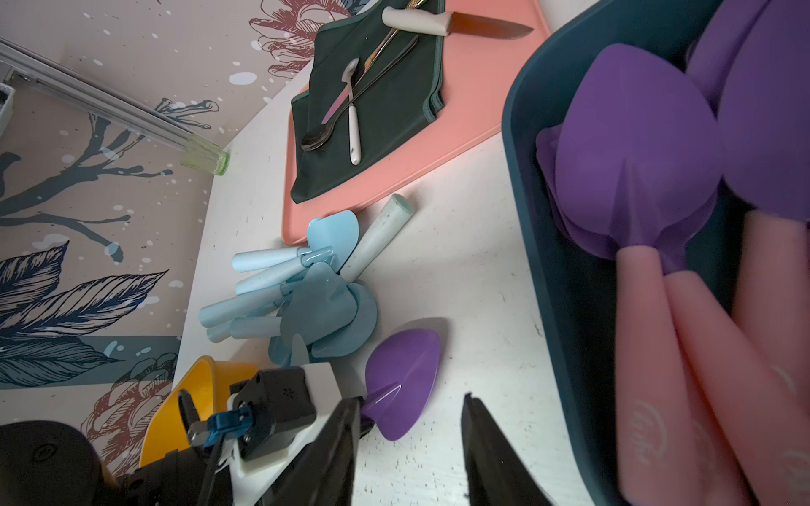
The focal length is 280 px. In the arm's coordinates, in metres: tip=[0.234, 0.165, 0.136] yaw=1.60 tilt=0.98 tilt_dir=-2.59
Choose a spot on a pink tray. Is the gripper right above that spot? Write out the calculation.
Pink tray: pixel (482, 62)
Spot straight below the gripper: (523, 386)
Error right in the picture ≈ 0.000 m
Error up in the picture ≈ 0.266 m
Picture right, in the arm's axes = (cos(yaw), sin(yaw)) = (cos(1.60), sin(1.60)) = (-0.029, 1.000)
Picture up, in the arm's axes = (-sin(yaw), cos(yaw)) = (-1.000, -0.029)
Move = error right × picture right + error up × picture up = 0.000 × (-0.029, 1.000) + 0.266 × (-1.000, -0.029) = (-0.266, -0.008) m
Target = tip + move = (0.234, 0.165) + (-0.266, -0.008) = (-0.032, 0.157) m
Length of the move = √((-0.266)² + (-0.008)²) = 0.266 m
Lined up (within 0.02 m)? 0.266 ≥ 0.02, so no
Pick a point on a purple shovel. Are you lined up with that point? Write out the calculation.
Purple shovel: pixel (403, 362)
Spot straight below the gripper: (523, 386)
Error right in the picture ≈ -0.093 m
Error up in the picture ≈ 0.013 m
Picture right, in the arm's axes = (cos(yaw), sin(yaw)) = (cos(1.60), sin(1.60)) = (-0.029, 1.000)
Picture up, in the arm's axes = (-sin(yaw), cos(yaw)) = (-1.000, -0.029)
Move = error right × picture right + error up × picture up = -0.093 × (-0.029, 1.000) + 0.013 × (-1.000, -0.029) = (-0.010, -0.093) m
Target = tip + move = (0.234, 0.165) + (-0.010, -0.093) = (0.224, 0.072) m
Length of the move = √((-0.010)² + (-0.093)²) = 0.094 m
Lined up (within 0.02 m)? 0.094 ≥ 0.02, so no
